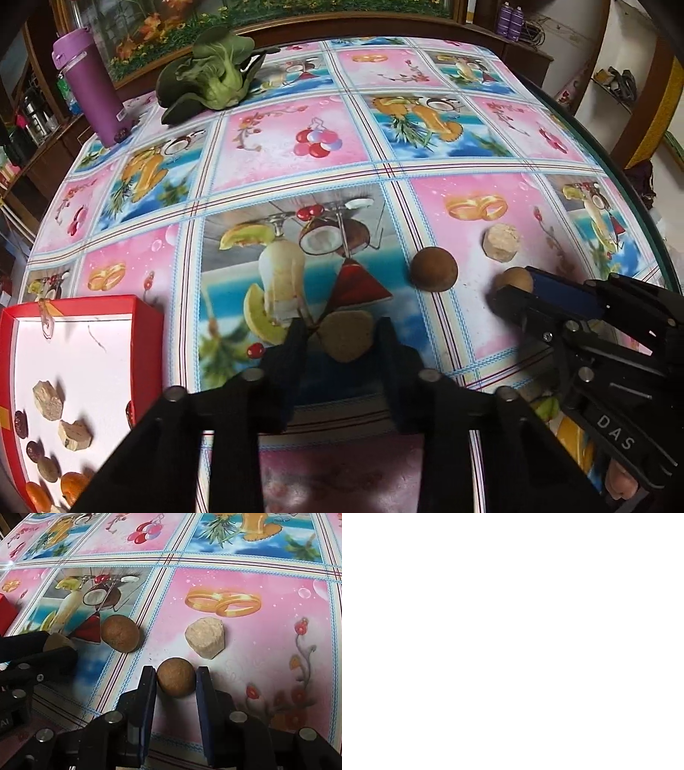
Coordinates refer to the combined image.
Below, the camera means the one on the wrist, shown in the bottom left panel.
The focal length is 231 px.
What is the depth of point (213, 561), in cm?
18.3
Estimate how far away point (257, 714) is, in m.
0.105
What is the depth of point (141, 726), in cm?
7.2
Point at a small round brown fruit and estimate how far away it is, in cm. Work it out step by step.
Position in the image: (175, 679)
Opposite edges: (176, 657), (176, 698)
Span in the image = 698 - 657 = 41 px
Real span ~ 2.1 cm
Distance = focal length * real span / span in the image = 231 * 2.1 / 41 = 11.8 cm
